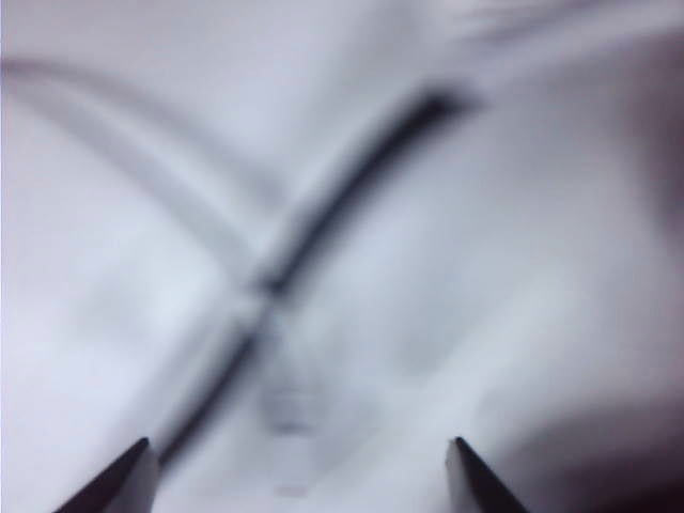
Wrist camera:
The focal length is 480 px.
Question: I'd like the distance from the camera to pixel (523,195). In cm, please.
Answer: ~10.8 cm

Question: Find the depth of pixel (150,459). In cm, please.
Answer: ~9.1 cm

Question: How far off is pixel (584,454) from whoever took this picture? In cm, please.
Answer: ~12.3 cm

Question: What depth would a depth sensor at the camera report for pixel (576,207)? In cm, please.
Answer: ~10.7 cm

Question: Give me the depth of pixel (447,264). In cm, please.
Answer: ~11.3 cm

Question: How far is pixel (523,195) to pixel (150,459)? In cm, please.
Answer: ~9.3 cm

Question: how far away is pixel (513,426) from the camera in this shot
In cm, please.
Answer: ~12.3 cm

